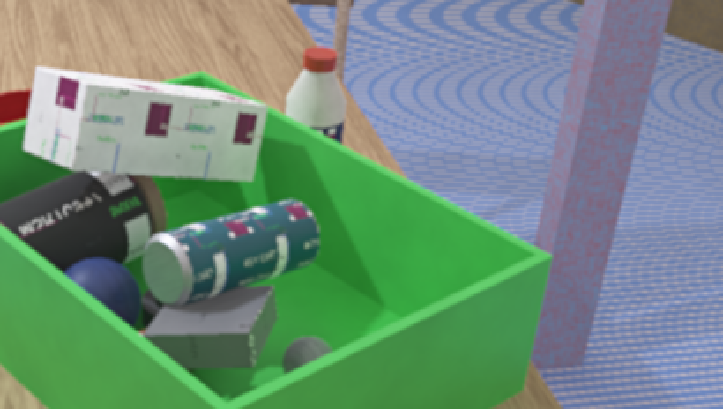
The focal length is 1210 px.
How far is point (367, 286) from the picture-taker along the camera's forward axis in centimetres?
101.5

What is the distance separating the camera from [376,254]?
3.267ft

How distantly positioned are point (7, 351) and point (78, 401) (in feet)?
0.31

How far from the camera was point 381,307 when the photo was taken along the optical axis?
3.302 feet

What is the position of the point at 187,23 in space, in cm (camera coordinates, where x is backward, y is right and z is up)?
(-154.7, -22.1, 23.0)

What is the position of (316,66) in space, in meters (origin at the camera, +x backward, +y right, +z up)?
(-1.084, -0.040, 0.122)

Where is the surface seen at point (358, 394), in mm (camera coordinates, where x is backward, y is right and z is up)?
(-768, -1, -121)

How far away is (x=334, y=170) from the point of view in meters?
1.00

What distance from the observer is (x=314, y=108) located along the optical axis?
1091 millimetres

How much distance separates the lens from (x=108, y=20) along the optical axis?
153.4 cm

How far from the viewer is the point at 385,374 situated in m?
0.78

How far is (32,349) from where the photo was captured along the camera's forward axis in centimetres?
84.0

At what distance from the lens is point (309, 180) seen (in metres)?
1.03
